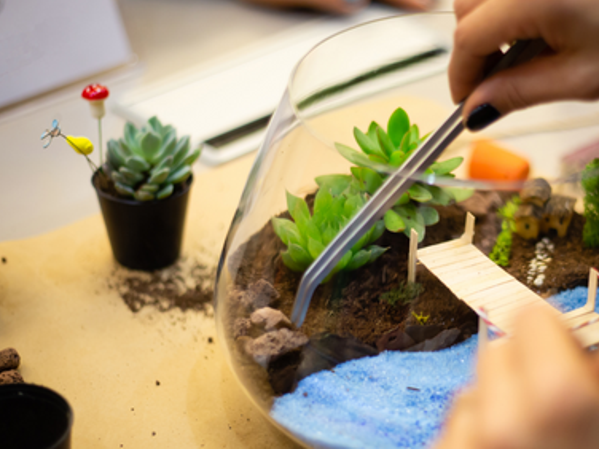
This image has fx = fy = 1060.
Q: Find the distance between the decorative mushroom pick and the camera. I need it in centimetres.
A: ~55.3 cm
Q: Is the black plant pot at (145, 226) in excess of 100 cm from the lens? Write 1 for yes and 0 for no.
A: 0
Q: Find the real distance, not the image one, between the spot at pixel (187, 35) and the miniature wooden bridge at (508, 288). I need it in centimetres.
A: ~44.1 cm
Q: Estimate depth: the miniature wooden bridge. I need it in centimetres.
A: ~45.4 cm
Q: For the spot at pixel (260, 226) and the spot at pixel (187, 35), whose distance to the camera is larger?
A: the spot at pixel (187, 35)
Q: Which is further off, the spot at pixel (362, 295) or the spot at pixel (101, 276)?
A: the spot at pixel (101, 276)
